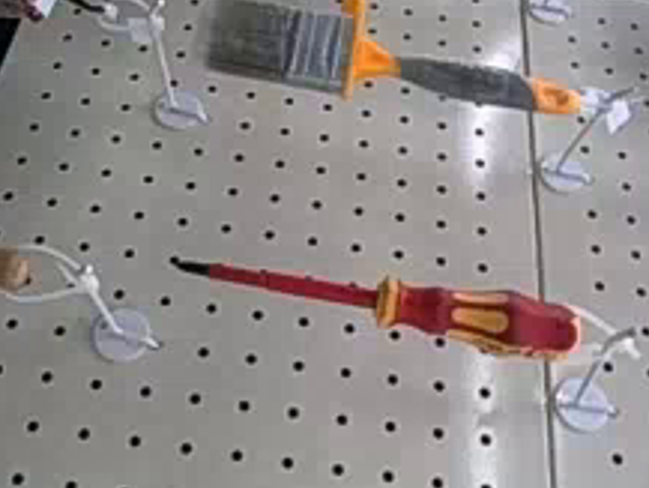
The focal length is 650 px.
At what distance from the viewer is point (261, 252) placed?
0.43 m

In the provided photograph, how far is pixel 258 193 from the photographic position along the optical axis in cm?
45.2

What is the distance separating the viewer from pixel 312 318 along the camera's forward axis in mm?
412

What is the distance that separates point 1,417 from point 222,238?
0.569 ft

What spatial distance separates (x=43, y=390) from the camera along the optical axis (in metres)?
0.36

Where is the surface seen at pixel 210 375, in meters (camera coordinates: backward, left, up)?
(-0.383, 0.069, -0.079)

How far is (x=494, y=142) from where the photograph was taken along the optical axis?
19.94 inches

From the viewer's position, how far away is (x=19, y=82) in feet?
1.55

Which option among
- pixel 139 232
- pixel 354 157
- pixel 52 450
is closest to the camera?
pixel 52 450

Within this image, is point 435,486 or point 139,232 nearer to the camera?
point 435,486

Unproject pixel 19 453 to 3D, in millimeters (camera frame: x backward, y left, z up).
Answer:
(-344, 170, -117)

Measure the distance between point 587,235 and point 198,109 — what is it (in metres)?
0.29

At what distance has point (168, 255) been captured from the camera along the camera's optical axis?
418mm

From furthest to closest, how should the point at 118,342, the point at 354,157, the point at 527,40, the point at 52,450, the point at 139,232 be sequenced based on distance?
the point at 527,40, the point at 354,157, the point at 139,232, the point at 118,342, the point at 52,450

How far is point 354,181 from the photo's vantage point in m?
0.47

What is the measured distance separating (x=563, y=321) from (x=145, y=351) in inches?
9.21

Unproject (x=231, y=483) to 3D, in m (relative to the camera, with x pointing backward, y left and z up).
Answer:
(-0.355, 0.053, -0.135)

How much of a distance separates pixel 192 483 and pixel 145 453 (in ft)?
0.10

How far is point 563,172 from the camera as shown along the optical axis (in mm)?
494

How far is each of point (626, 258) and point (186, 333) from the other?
12.15 inches

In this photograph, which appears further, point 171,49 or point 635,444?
point 171,49

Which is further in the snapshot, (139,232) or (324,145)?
(324,145)

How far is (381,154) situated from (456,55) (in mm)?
126
